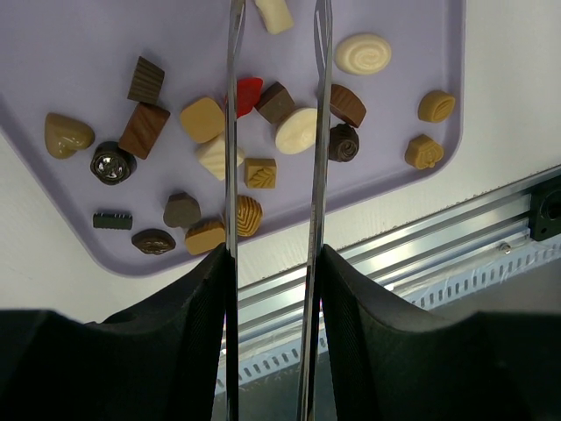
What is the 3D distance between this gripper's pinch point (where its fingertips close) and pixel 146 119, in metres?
0.131

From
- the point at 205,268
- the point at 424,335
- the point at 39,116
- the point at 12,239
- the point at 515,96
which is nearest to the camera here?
the point at 424,335

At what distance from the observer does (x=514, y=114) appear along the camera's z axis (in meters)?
0.294

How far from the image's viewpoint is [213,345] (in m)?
0.098

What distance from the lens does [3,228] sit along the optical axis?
0.246m

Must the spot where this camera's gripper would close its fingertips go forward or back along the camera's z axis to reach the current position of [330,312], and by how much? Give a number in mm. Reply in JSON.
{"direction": "back", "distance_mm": 40}

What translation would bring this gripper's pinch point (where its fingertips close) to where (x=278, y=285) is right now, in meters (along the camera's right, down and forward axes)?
(0.000, 0.052, 0.181)

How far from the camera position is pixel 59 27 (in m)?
0.196

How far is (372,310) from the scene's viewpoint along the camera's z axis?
0.080m

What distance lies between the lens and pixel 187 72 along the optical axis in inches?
8.71

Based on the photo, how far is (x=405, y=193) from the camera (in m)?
0.310

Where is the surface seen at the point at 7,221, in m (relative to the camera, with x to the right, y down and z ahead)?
(-0.197, 0.007, 0.244)

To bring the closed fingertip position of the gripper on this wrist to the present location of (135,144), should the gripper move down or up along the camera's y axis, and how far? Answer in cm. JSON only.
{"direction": "up", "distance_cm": 6.2}

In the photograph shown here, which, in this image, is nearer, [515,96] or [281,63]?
[281,63]

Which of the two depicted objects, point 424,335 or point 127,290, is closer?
point 424,335

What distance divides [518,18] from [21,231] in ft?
1.314

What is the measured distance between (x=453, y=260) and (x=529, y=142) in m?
0.134

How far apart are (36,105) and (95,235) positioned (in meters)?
0.098

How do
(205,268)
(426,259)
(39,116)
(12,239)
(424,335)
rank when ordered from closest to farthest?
1. (424,335)
2. (205,268)
3. (39,116)
4. (12,239)
5. (426,259)

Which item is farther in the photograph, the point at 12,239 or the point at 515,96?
the point at 515,96

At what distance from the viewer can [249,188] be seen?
0.258m

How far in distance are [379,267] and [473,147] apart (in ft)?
0.459

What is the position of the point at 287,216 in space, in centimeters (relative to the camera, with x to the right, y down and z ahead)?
(0.6, 0.3, 29.0)

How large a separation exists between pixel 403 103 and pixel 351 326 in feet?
0.751

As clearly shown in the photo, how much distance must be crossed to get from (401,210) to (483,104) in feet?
0.361

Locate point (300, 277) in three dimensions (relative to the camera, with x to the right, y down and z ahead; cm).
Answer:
(1.8, 6.3, 33.2)

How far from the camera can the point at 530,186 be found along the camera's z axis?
1.118ft
